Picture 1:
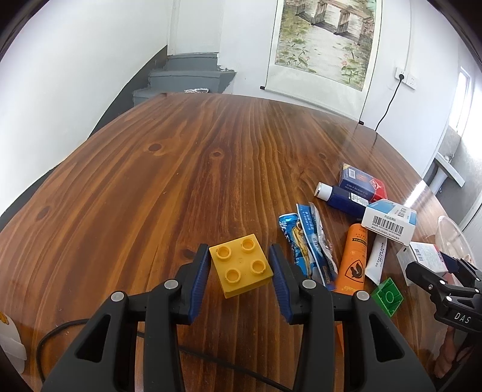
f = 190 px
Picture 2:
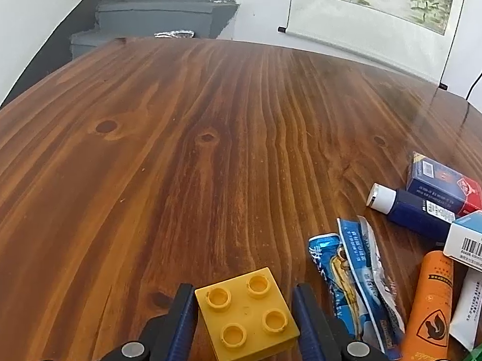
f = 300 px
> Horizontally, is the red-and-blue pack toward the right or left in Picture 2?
Right
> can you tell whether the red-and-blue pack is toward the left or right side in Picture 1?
Right
